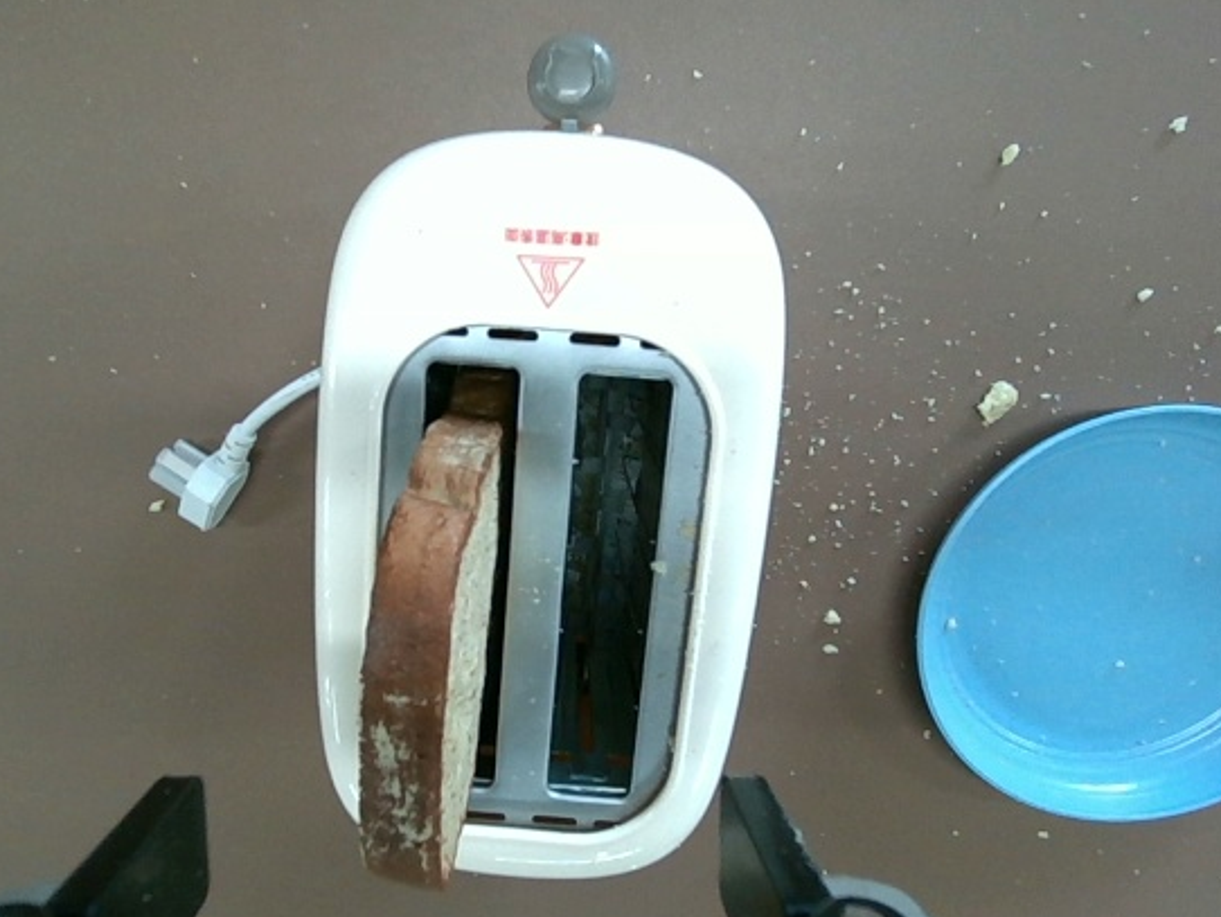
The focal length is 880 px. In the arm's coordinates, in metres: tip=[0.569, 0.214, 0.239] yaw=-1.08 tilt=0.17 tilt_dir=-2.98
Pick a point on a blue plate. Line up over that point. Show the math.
Blue plate: at (1077, 611)
Going straight down, the gripper lands at: (497, 629)
Gap right in the picture ≈ 0.257 m
Gap up in the picture ≈ -0.073 m (as if seen from straight overhead; perspective puts the point's pixel above the landing spot)
Picture right, in the arm's axes = (cos(yaw), sin(yaw)) = (cos(-1.08), sin(-1.08)) = (0.471, -0.882)
Picture up, in the arm's axes = (-sin(yaw), cos(yaw)) = (0.882, 0.471)
Move = gap right · picture right + gap up · picture up = 0.257 · (0.471, -0.882) + (-0.073) · (0.882, 0.471) = (0.057, -0.261) m
Goal = tip + move = (0.569, 0.214) + (0.057, -0.261) = (0.626, -0.047) m
Distance to move = √(0.057² + (-0.261)²) = 0.267 m
Lined up to begin with (within 0.02 m)? 0.267 ≥ 0.02, so no
